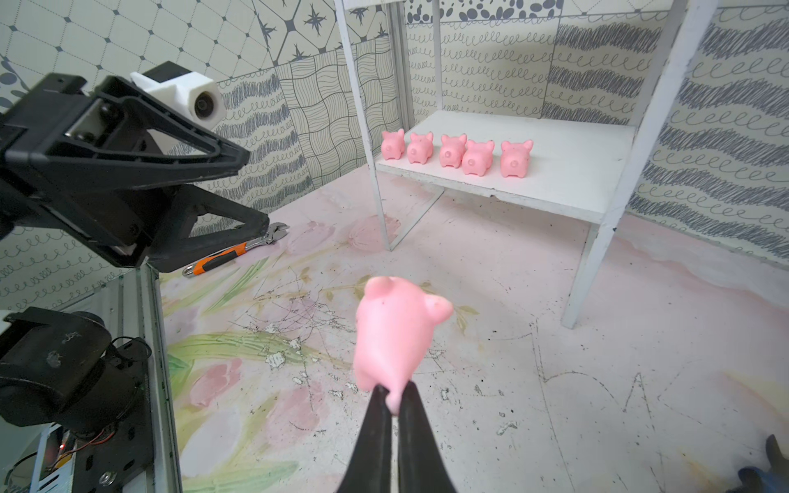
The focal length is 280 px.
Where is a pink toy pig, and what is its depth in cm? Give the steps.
Location: (398, 314)
Endpoints: (356, 322), (422, 358)
Size in pixels = √((422 − 356)² + (358 − 322)²) = 75 px
Real size ≈ 2.6 cm
Distance = focal length × real size ÷ size in pixels = 280 × 2.6 ÷ 75 = 9.7 cm
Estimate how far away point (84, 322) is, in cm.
29.7
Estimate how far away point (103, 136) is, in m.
0.142
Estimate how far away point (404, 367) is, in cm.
8.9
